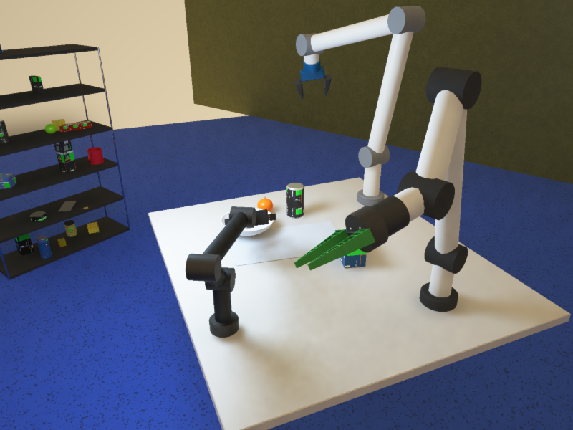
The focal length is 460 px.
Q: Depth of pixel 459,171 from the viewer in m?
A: About 1.04 m.
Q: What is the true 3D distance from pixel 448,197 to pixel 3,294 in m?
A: That's roughly 2.52 m.
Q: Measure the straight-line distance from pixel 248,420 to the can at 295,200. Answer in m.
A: The distance is about 0.91 m.
